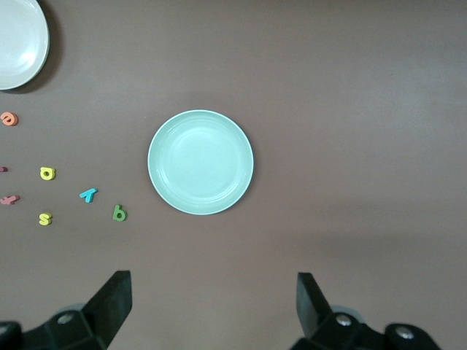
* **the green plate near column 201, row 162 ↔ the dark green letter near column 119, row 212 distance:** 7.8 in
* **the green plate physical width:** 7.9 in
